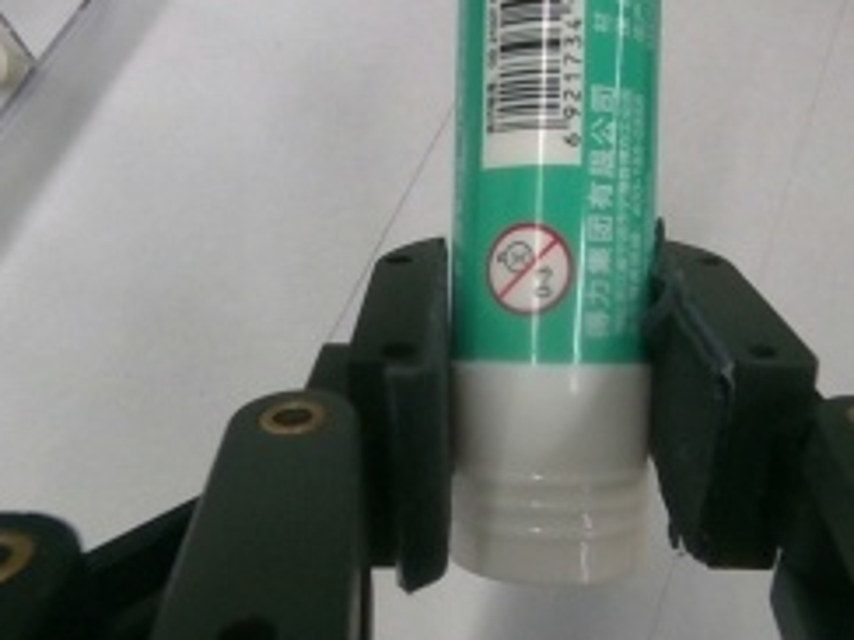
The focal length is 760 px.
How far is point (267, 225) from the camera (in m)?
0.191
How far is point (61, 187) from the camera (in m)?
0.193
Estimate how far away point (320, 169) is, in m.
0.197
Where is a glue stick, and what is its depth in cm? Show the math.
Location: (558, 54)
Endpoints: (456, 267), (649, 272)
Size in the image = sqrt((649 - 456)**2 + (272 - 267)**2) = 193 px
Real size ~ 2.0 cm
Depth = focal length * real size / size in the image = 760 * 2.0 / 193 = 7.9 cm
